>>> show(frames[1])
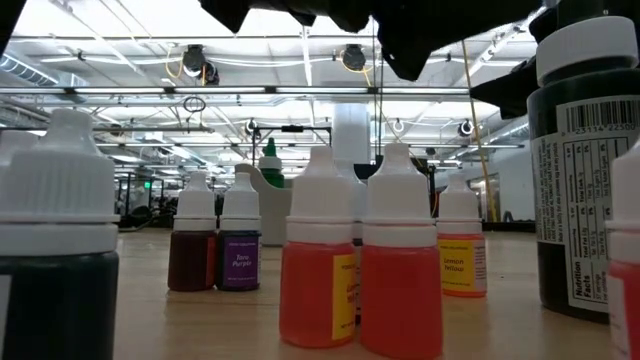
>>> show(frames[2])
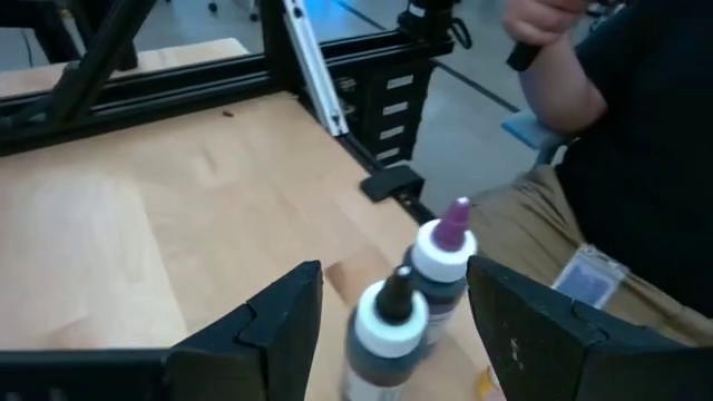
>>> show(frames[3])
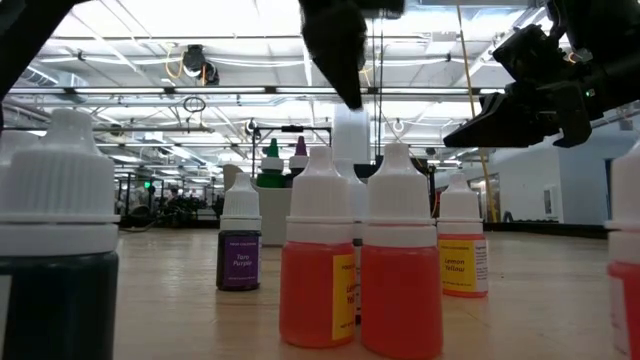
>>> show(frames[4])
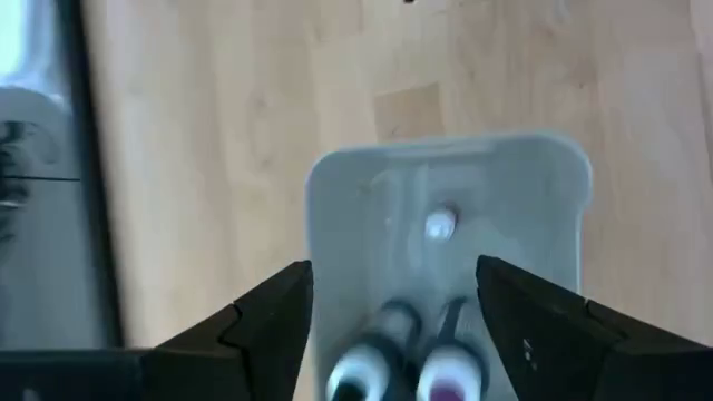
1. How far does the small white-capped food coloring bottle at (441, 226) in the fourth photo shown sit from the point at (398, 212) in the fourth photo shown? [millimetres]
32 millimetres.
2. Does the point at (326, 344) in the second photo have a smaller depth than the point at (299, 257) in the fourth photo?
Yes.
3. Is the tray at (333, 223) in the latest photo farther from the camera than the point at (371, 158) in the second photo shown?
No.
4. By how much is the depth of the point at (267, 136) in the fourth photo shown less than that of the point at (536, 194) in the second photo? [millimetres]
332 millimetres.
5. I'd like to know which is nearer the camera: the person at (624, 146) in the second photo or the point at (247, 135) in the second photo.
The point at (247, 135) in the second photo.
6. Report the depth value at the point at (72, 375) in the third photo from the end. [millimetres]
36 millimetres.
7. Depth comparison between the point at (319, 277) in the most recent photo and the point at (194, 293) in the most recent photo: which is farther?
The point at (194, 293) in the most recent photo.
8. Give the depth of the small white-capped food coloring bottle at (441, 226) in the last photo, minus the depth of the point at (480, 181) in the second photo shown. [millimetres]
-1242 millimetres.
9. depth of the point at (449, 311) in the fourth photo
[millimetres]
228 millimetres.
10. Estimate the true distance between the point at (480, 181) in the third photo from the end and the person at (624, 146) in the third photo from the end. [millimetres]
968 millimetres.
